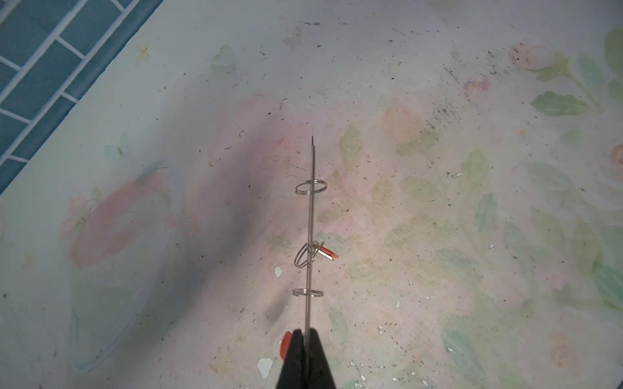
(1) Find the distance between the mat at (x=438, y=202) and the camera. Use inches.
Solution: Seen from the camera, the mat at (x=438, y=202) lies at a depth of 9.6 inches.
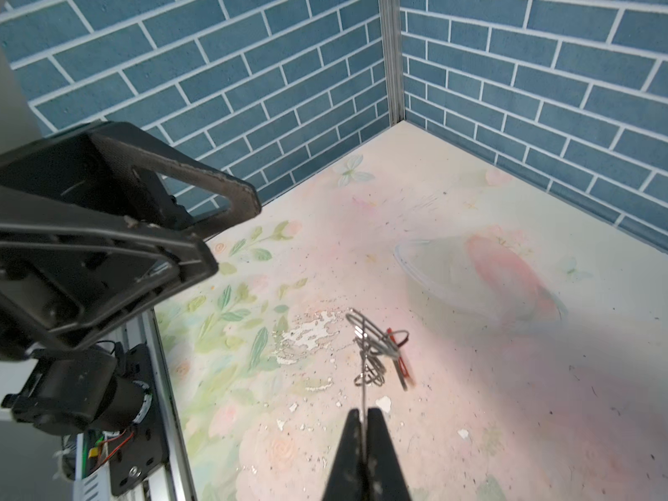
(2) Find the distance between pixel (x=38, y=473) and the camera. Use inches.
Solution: Seen from the camera, pixel (x=38, y=473) lies at a depth of 16.9 inches.
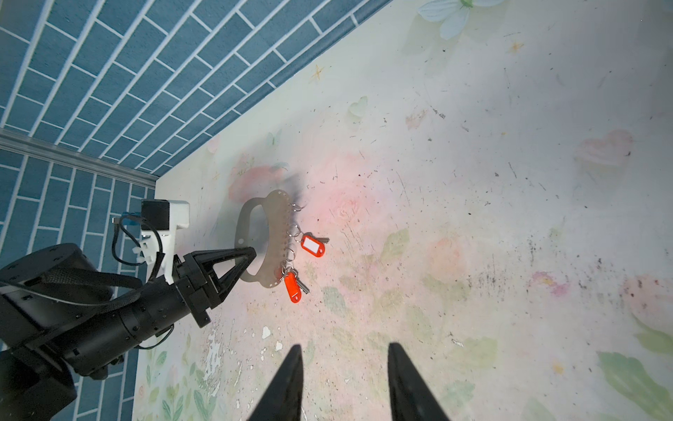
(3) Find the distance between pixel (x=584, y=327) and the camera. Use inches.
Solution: Seen from the camera, pixel (x=584, y=327) lies at a depth of 8.3 inches.
